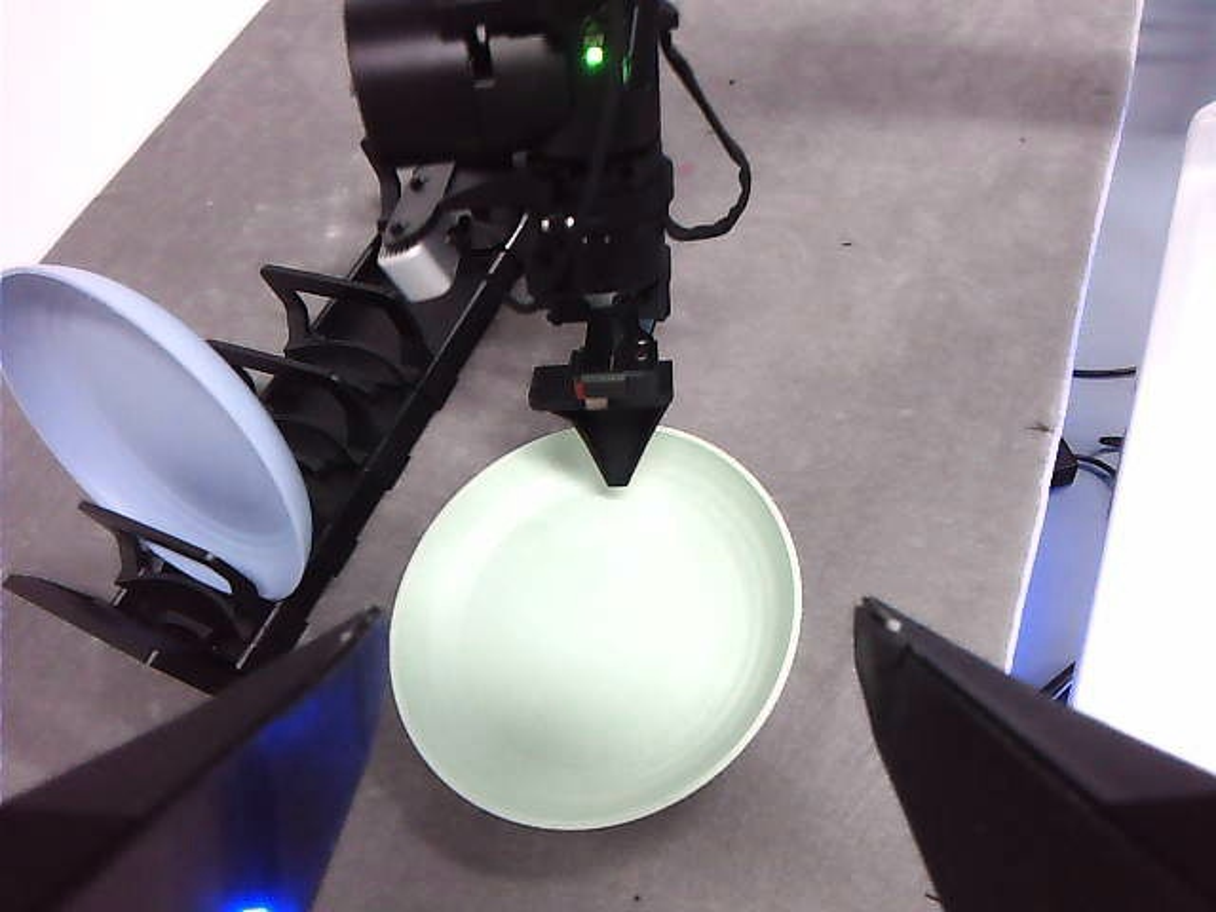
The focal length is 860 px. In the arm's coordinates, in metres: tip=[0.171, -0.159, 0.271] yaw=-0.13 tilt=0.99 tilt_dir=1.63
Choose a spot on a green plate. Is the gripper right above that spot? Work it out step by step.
Green plate: at (591, 648)
Where the gripper would land: (816, 888)
Offset right in the picture: about -0.093 m
Offset up in the picture: about 0.107 m
Picture right, in the arm's axes = (cos(yaw), sin(yaw)) = (cos(-0.13), sin(-0.13)) = (0.992, -0.130)
Picture up, in the arm's axes = (-sin(yaw), cos(yaw)) = (0.130, 0.992)
Move = offset right * picture right + offset up * picture up = -0.093 * (0.992, -0.130) + 0.107 * (0.130, 0.992) = (-0.078, 0.118) m
Goal = tip + move = (0.171, -0.159) + (-0.078, 0.118) = (0.093, -0.041) m
Length of the move = sqrt((-0.078)^2 + 0.118^2) = 0.141 m
Lined up (within 0.02 m)? 0.141 >= 0.02, so no
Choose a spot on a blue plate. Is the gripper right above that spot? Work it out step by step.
Blue plate: at (143, 420)
Where the gripper would land: (816, 888)
Offset right in the picture: about -0.310 m
Offset up in the picture: about 0.223 m
Picture right, in the arm's axes = (cos(yaw), sin(yaw)) = (cos(-0.13), sin(-0.13)) = (0.992, -0.130)
Picture up, in the arm's axes = (-sin(yaw), cos(yaw)) = (0.130, 0.992)
Move = offset right * picture right + offset up * picture up = -0.310 * (0.992, -0.130) + 0.223 * (0.130, 0.992) = (-0.279, 0.262) m
Goal = tip + move = (0.171, -0.159) + (-0.279, 0.262) = (-0.108, 0.103) m
Length of the move = sqrt((-0.279)^2 + 0.262^2) = 0.383 m
Lined up (within 0.02 m)? 0.383 >= 0.02, so no
